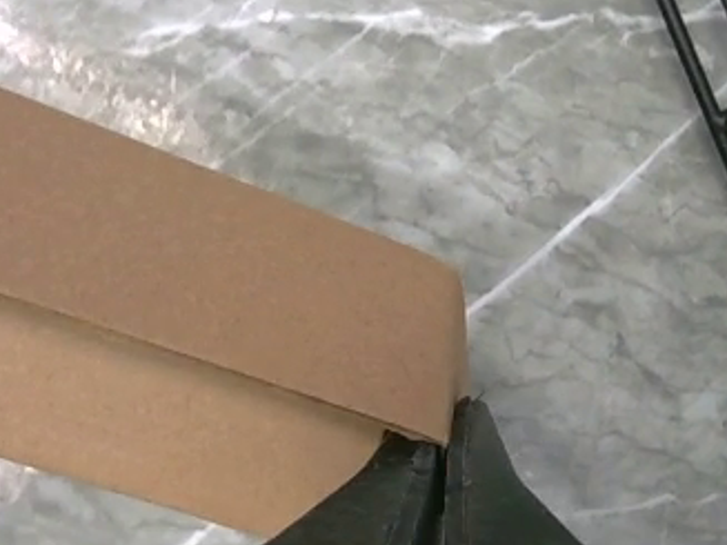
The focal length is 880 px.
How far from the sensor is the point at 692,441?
25.5 cm

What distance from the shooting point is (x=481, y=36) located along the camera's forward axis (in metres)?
0.25

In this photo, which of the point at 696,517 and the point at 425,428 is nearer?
the point at 425,428

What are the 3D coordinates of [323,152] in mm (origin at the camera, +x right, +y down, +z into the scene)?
(-10, -33, 247)

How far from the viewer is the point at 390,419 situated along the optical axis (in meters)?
0.13

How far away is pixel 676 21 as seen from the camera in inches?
9.50

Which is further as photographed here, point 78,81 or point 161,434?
point 78,81

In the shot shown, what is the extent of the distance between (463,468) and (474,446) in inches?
0.40

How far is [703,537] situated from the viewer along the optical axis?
255mm

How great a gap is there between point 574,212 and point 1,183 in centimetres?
16.1

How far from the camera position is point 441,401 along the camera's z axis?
140 mm

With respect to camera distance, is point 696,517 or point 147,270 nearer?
point 147,270

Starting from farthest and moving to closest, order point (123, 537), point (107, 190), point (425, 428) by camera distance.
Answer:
point (123, 537) > point (107, 190) > point (425, 428)

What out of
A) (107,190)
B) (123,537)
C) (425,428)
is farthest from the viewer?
(123,537)

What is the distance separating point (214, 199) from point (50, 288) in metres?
0.03

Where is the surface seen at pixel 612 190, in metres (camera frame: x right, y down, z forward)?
(0.074, -0.024, 0.254)

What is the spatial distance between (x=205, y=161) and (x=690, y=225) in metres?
0.14

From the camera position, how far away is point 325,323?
0.14 meters

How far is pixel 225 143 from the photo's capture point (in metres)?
0.24

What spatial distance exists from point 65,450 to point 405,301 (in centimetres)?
6.2

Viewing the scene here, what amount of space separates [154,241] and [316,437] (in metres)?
0.04

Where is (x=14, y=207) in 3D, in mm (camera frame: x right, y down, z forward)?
(-53, -10, 142)

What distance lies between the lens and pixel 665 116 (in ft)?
0.84
